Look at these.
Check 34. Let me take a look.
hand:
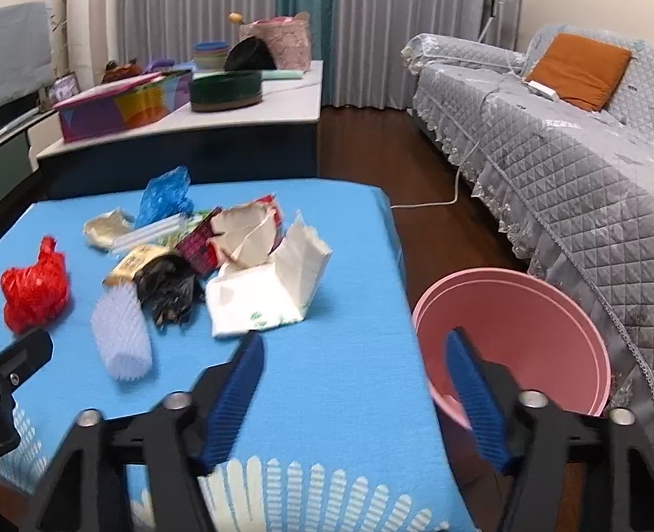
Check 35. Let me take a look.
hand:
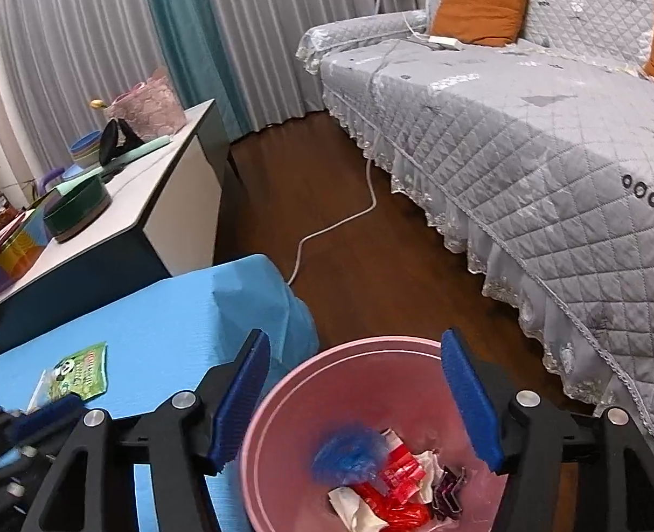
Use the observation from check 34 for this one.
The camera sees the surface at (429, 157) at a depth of 1471 mm.
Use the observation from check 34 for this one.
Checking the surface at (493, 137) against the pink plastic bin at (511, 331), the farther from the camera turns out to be the surface at (493, 137).
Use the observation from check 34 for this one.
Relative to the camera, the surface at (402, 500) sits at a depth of 173 mm.
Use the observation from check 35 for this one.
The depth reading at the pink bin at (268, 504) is 248 mm.
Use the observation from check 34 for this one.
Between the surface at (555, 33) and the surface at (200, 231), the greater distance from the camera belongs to the surface at (555, 33).
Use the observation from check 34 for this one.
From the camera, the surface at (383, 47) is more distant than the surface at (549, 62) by 781 mm.
